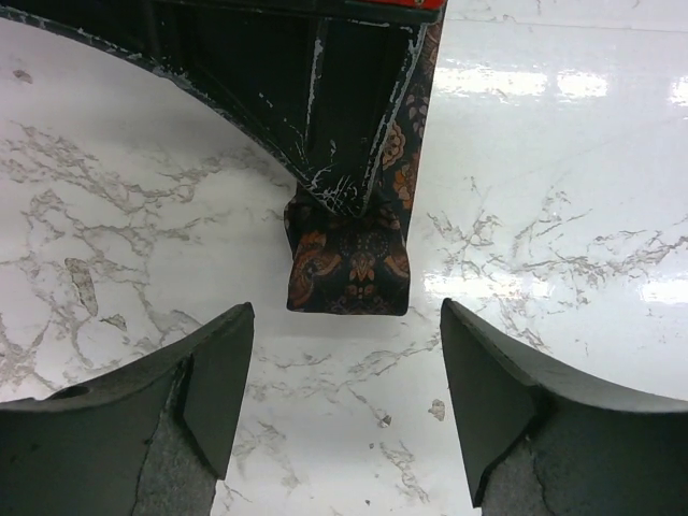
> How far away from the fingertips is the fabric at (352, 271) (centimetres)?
1.5
